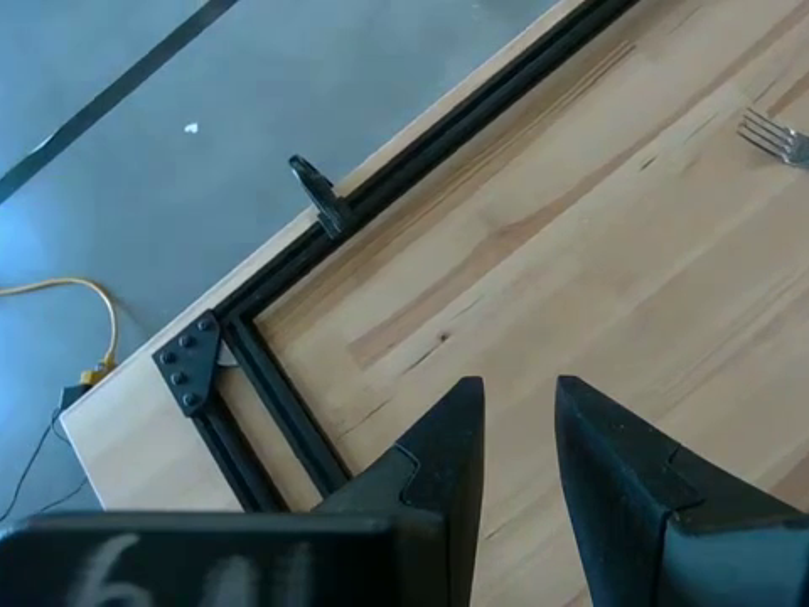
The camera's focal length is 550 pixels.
If the next step is backing off from the fork at x=799, y=150, which way, right or left in the camera image, should the gripper head?
=> left
If someone wants to set a spoon beside the fork at x=799, y=150 on the same side as the gripper, which side, left or right, in the camera's view should they use?
=> left
From which side should air be blown at the black frame rail at x=186, y=359 to move it toward the photo's middle, left or right?
=> left
